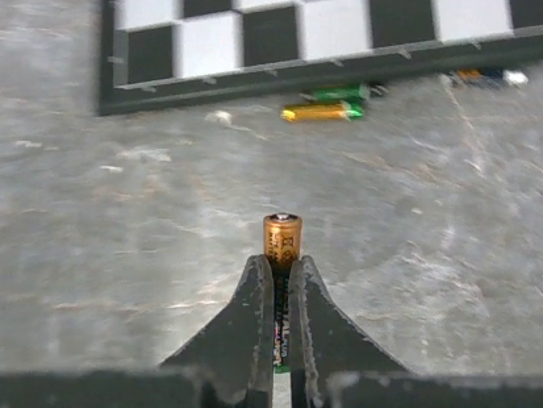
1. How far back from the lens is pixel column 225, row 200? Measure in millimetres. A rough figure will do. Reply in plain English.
The depth is 321 mm.
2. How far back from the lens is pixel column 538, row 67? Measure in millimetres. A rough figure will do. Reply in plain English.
The depth is 293 mm.
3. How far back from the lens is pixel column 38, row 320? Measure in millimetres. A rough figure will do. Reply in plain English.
The depth is 333 mm.
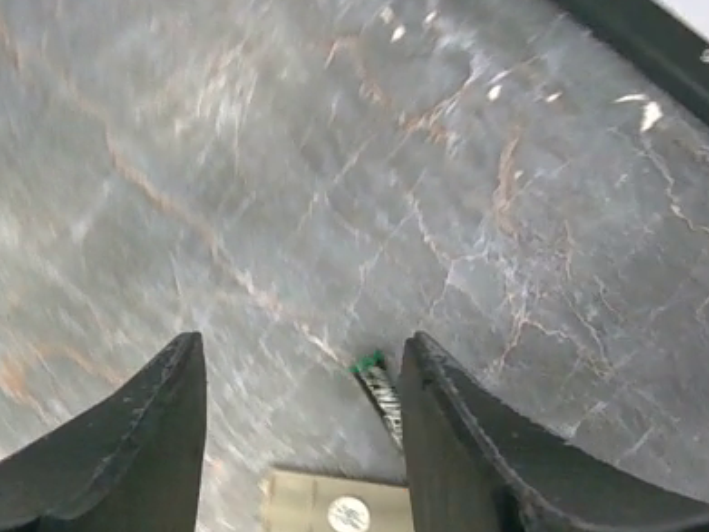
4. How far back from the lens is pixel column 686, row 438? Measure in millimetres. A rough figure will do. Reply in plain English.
The depth is 222 mm.
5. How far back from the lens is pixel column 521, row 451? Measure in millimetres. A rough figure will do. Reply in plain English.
The depth is 90 mm.
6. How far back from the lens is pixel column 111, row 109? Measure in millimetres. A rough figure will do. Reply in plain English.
The depth is 224 mm.
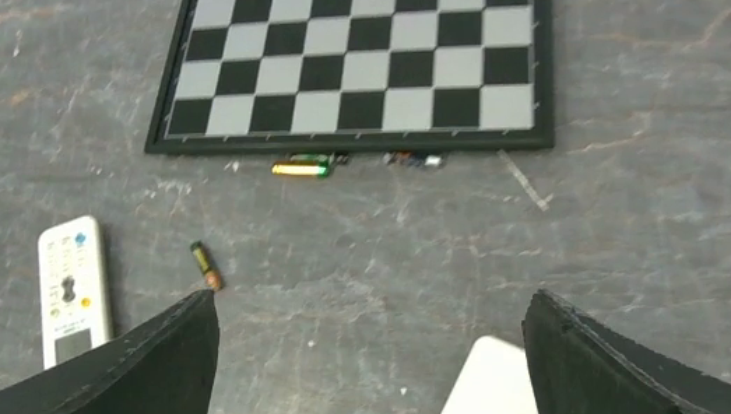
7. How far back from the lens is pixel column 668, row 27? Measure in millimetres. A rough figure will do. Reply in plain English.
The depth is 455 mm.
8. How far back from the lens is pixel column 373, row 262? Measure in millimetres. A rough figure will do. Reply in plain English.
The depth is 429 mm.
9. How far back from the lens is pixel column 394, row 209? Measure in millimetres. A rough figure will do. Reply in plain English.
The depth is 442 mm.
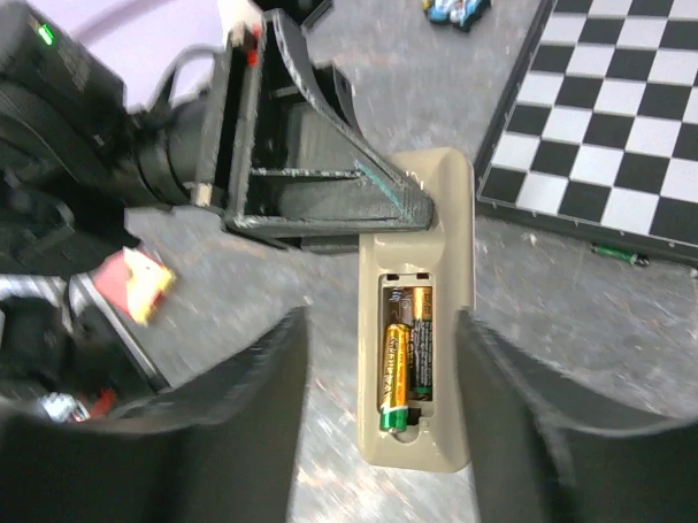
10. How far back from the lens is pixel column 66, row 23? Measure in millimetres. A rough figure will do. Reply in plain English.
The depth is 631 mm.
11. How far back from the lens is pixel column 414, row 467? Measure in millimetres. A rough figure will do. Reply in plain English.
The depth is 195 mm.
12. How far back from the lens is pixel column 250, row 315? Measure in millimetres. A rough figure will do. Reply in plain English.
The depth is 520 mm.
